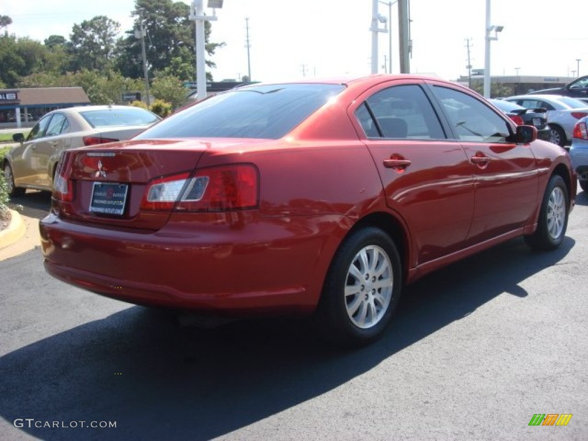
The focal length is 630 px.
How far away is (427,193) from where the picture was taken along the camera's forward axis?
4141 millimetres

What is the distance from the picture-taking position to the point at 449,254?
178 inches

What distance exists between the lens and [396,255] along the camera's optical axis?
3977 mm

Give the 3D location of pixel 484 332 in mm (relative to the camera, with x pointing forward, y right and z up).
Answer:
(4074, 1225, -719)

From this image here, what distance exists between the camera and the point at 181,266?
10.2 ft

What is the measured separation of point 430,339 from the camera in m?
4.00

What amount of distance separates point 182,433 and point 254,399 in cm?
46

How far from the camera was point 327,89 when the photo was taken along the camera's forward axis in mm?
4098

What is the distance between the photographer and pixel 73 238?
3.56 m

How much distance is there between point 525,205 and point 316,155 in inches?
103

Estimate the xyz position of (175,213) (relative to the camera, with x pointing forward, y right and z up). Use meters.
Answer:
(3.21, -0.60, 0.04)

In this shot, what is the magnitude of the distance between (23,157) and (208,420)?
839 cm

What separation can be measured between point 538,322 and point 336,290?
1577 mm

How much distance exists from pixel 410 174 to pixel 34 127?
27.3 feet

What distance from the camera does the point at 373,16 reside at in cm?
2328

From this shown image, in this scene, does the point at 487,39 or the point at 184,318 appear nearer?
the point at 184,318

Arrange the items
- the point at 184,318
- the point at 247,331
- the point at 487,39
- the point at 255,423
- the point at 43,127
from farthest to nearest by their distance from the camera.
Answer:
the point at 487,39, the point at 43,127, the point at 247,331, the point at 184,318, the point at 255,423

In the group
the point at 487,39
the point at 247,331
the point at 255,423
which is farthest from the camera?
the point at 487,39

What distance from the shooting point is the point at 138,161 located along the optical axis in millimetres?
3387

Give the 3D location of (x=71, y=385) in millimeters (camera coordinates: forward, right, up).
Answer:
(3494, -1228, -908)

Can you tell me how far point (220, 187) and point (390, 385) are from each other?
54.5 inches

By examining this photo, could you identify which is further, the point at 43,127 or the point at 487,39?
the point at 487,39
